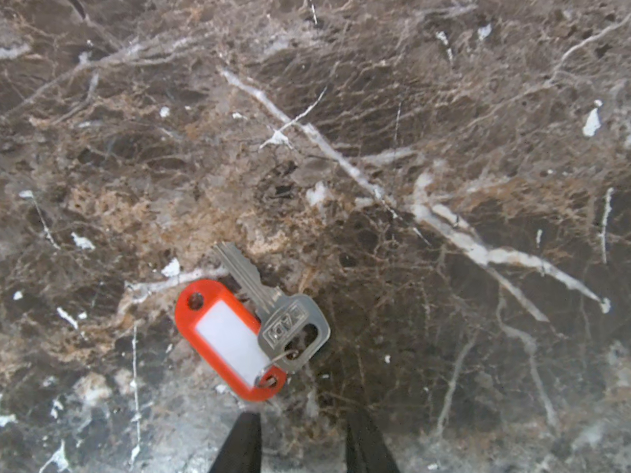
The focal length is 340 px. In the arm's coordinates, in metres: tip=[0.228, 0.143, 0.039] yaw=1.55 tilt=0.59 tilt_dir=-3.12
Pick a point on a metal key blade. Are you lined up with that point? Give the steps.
Metal key blade: pixel (239, 265)
Going straight down, the gripper lands at: (308, 394)
Gap right in the image ≈ -0.027 m
Gap up in the image ≈ 0.044 m
Image right, in the arm's axes = (cos(yaw), sin(yaw)) = (cos(1.55), sin(1.55)) = (0.021, 1.000)
Image up, in the arm's axes = (-sin(yaw), cos(yaw)) = (-1.000, 0.021)
Move = gap right * image right + gap up * image up = -0.027 * (0.021, 1.000) + 0.044 * (-1.000, 0.021) = (-0.045, -0.026) m
New position = tip + move = (0.228, 0.143) + (-0.045, -0.026) = (0.183, 0.117) m
Distance to move = sqrt((-0.045)^2 + (-0.026)^2) = 0.052 m
Lined up (within 0.02 m)? 0.052 >= 0.02, so no
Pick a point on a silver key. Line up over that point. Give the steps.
Silver key: pixel (286, 314)
Going straight down, the gripper lands at: (308, 394)
Gap right in the image ≈ -0.009 m
Gap up in the image ≈ 0.027 m
Image right, in the arm's axes = (cos(yaw), sin(yaw)) = (cos(1.55), sin(1.55)) = (0.021, 1.000)
Image up, in the arm's axes = (-sin(yaw), cos(yaw)) = (-1.000, 0.021)
Move = gap right * image right + gap up * image up = -0.009 * (0.021, 1.000) + 0.027 * (-1.000, 0.021) = (-0.027, -0.008) m
New position = tip + move = (0.228, 0.143) + (-0.027, -0.008) = (0.201, 0.135) m
Distance to move = sqrt((-0.027)^2 + (-0.008)^2) = 0.028 m
Lined up to begin with (within 0.02 m)? 0.028 >= 0.02, so no
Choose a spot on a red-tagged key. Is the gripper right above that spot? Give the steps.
Red-tagged key: pixel (218, 327)
Going straight down, the gripper lands at: (308, 394)
Gap right in the image ≈ -0.033 m
Gap up in the image ≈ 0.023 m
Image right, in the arm's axes = (cos(yaw), sin(yaw)) = (cos(1.55), sin(1.55)) = (0.021, 1.000)
Image up, in the arm's axes = (-sin(yaw), cos(yaw)) = (-1.000, 0.021)
Move = gap right * image right + gap up * image up = -0.033 * (0.021, 1.000) + 0.023 * (-1.000, 0.021) = (-0.024, -0.033) m
New position = tip + move = (0.228, 0.143) + (-0.024, -0.033) = (0.204, 0.110) m
Distance to move = sqrt((-0.024)^2 + (-0.033)^2) = 0.041 m
Lined up (within 0.02 m)? 0.041 >= 0.02, so no
